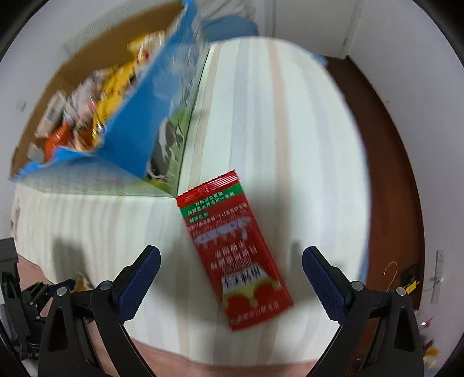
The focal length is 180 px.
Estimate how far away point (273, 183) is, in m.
0.164
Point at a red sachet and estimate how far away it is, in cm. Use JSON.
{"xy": [235, 255], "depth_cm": 14.7}
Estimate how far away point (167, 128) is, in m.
0.132
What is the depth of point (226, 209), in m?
0.155
